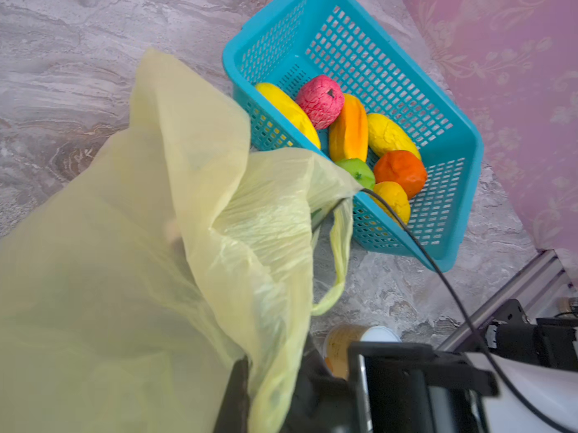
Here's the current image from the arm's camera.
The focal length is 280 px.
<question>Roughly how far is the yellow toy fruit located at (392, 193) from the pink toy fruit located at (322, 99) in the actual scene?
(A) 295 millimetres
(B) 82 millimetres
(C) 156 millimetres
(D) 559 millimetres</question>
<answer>(C) 156 millimetres</answer>
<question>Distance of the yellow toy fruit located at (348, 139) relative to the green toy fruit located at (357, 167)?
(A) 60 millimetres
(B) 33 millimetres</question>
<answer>(A) 60 millimetres</answer>
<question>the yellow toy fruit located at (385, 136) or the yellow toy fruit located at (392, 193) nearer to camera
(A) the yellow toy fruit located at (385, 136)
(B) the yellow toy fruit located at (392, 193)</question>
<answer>(B) the yellow toy fruit located at (392, 193)</answer>
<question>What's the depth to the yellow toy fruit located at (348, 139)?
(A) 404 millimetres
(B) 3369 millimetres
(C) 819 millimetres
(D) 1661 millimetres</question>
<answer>(A) 404 millimetres</answer>
